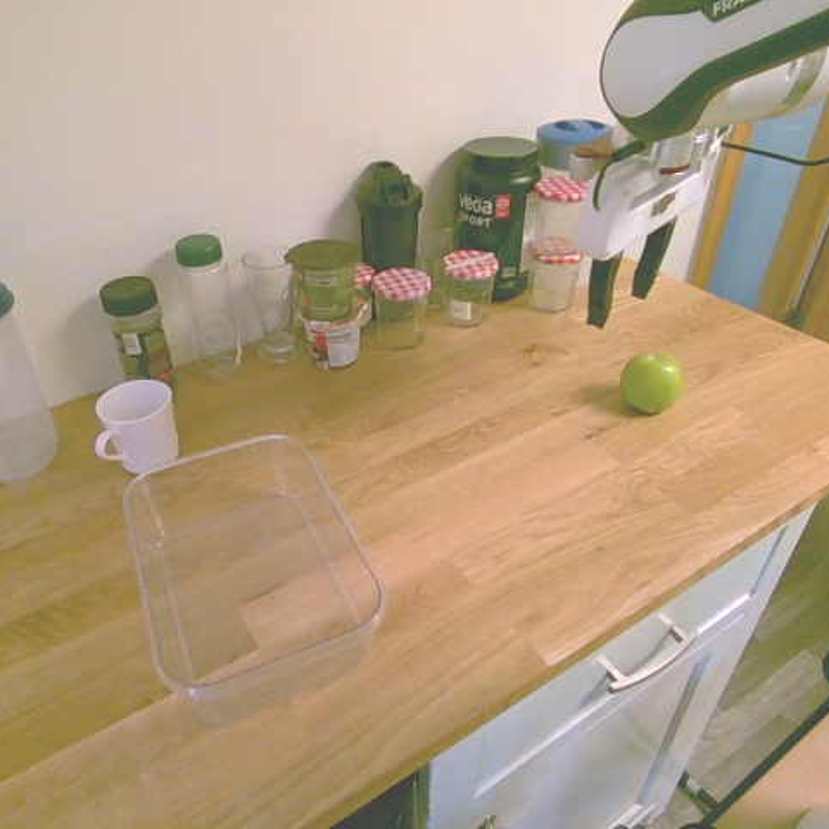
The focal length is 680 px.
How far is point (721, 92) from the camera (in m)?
0.457
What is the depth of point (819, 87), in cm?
49.7
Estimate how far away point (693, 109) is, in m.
0.468
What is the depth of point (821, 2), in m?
0.372
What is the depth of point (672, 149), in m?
0.602
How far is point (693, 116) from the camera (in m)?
0.477
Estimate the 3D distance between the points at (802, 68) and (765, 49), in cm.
10.7
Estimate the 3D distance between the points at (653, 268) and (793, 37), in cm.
36.8
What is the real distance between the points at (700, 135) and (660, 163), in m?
0.037
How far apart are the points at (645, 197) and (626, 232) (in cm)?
3.7
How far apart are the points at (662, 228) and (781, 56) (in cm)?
32.4
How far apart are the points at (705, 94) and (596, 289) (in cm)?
26.2
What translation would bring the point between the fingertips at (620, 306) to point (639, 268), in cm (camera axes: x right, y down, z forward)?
2.3, -4.3, 0.6
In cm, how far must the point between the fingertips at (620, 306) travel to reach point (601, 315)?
5.2
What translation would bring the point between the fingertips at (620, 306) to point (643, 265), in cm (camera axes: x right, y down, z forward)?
2.5, -4.6, 0.1
